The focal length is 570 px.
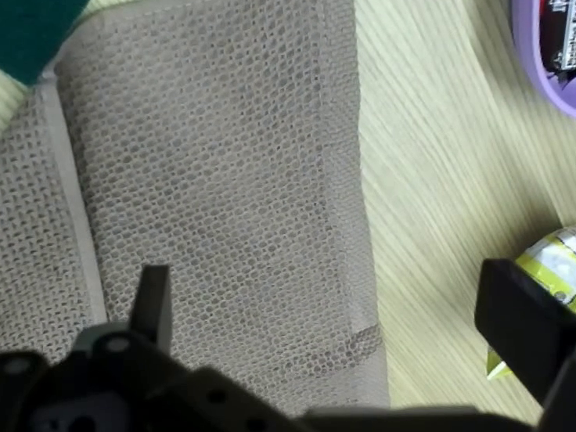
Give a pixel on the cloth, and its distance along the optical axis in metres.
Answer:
(219, 180), 0.283 metres

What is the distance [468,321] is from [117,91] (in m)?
0.276

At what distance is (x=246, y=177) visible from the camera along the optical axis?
0.289 metres

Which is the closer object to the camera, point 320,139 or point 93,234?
point 93,234

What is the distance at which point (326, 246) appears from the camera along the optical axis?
32.6cm

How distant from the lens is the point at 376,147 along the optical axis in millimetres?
317

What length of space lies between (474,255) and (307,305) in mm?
115

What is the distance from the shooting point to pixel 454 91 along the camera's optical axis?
32.0 cm

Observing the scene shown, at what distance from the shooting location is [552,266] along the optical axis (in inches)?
13.29

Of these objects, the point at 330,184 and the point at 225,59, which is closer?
the point at 225,59

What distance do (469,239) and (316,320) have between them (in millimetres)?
108

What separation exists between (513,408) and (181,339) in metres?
0.279

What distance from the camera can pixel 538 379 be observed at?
0.138 metres

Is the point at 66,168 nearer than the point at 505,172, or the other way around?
the point at 66,168

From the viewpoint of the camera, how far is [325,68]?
0.282 m

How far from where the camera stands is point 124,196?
270mm

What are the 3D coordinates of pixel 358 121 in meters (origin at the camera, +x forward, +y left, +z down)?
(0.300, -0.035, -0.048)

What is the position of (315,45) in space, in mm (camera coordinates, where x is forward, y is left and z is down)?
(275, -13, -81)
